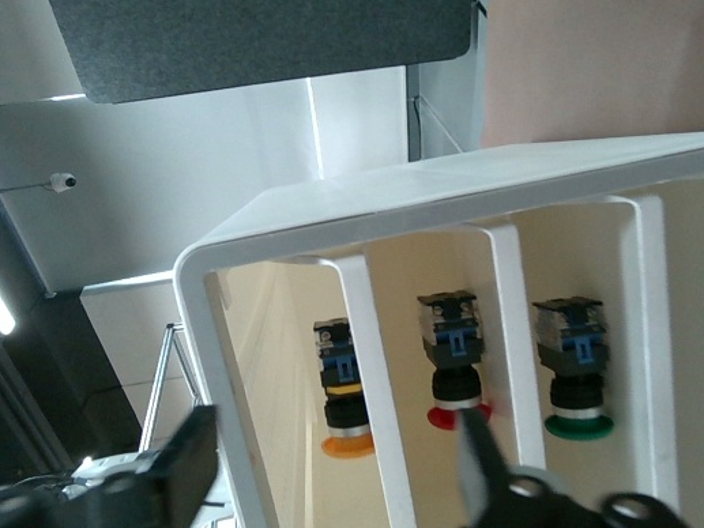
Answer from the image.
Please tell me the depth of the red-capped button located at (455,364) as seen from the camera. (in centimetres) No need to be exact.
31 cm
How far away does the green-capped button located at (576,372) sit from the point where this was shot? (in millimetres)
294 mm
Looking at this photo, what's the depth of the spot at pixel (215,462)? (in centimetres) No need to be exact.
16 cm
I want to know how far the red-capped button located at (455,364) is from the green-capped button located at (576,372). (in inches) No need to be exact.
3 in
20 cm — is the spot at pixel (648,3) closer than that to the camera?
No
